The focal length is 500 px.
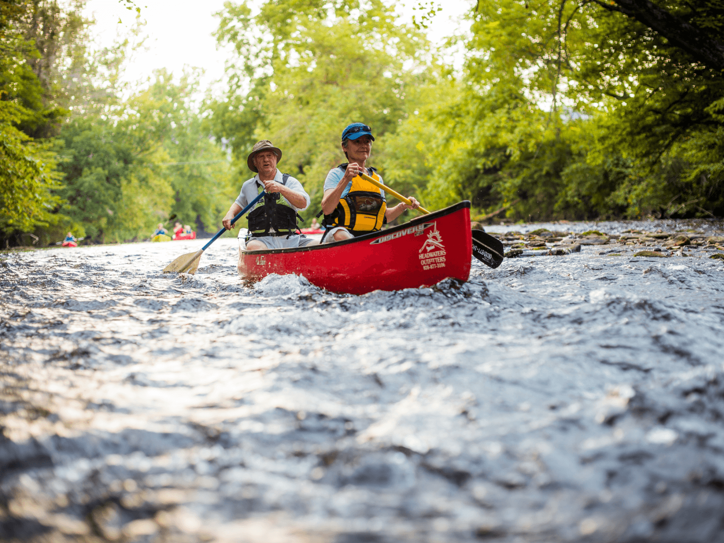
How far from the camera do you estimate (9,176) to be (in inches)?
449

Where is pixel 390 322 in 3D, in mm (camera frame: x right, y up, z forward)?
(213, -386, 3824)

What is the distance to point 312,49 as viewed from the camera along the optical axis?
1068 inches

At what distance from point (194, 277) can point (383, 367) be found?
5566 millimetres

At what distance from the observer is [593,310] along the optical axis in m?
3.83

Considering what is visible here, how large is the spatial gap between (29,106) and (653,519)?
28010 millimetres

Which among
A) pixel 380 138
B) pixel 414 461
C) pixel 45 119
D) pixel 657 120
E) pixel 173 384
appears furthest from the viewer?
pixel 380 138

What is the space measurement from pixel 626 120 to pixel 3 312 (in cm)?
1302

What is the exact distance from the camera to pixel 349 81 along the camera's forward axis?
26.9 metres

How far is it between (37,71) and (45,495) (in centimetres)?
2888

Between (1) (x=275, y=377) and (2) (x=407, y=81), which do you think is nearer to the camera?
(1) (x=275, y=377)

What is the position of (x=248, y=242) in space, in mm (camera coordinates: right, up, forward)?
(-1443, 371, 6426)

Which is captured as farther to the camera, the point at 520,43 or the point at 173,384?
the point at 520,43

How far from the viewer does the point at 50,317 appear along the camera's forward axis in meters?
4.38

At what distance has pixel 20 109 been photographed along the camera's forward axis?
15.0 metres

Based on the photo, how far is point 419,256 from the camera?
447 cm

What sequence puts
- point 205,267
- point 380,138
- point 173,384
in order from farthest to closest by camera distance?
point 380,138
point 205,267
point 173,384

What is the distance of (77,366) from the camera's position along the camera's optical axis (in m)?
2.93

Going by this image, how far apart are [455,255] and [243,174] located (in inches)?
1153

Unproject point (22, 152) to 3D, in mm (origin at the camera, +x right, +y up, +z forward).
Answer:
(-7873, 2749, 11624)

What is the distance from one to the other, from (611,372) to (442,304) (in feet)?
5.89

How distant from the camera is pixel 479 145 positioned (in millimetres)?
17252
